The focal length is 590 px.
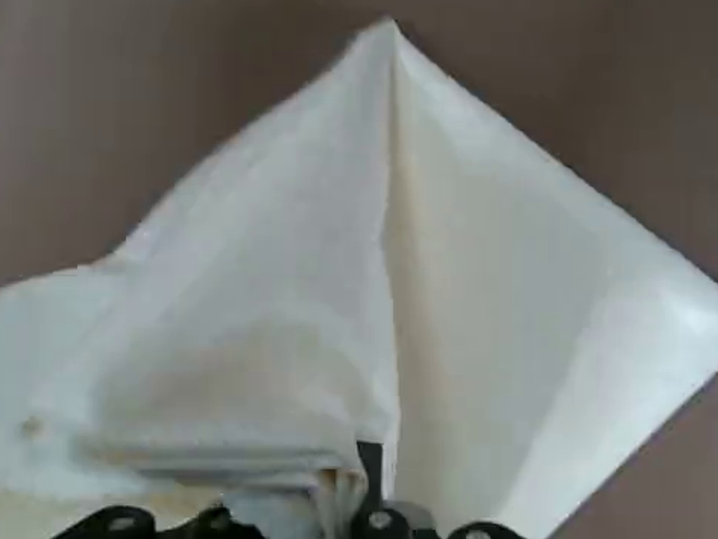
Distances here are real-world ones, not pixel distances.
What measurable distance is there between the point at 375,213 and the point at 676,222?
105 mm

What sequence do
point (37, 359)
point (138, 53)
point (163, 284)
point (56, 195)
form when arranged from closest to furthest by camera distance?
point (163, 284) < point (37, 359) < point (138, 53) < point (56, 195)

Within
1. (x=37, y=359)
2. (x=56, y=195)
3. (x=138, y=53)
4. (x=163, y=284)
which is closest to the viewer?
(x=163, y=284)

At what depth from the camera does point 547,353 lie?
203 mm

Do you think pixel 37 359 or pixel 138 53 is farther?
pixel 138 53

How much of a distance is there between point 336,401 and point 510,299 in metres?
0.088

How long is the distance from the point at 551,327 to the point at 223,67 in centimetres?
15.0

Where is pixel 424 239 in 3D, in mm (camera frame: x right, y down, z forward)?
(22, -10, 199)

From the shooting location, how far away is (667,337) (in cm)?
20.3

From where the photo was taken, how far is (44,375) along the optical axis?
0.178 meters

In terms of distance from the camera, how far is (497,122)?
195 millimetres

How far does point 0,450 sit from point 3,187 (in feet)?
0.397

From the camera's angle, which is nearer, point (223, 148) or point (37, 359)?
point (37, 359)

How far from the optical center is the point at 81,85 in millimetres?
231

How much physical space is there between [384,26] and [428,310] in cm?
9.7

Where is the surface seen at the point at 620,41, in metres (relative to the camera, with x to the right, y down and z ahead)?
(0.084, -0.074, 0.189)

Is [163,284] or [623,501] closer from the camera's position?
[163,284]

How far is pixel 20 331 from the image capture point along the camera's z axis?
19.3cm

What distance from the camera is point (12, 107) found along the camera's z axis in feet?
0.786

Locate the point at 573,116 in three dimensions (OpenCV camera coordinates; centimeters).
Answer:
(7.3, -5.2, 19.8)

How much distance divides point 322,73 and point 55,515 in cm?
21.3

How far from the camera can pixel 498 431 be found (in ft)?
0.687

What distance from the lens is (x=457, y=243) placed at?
0.200 metres
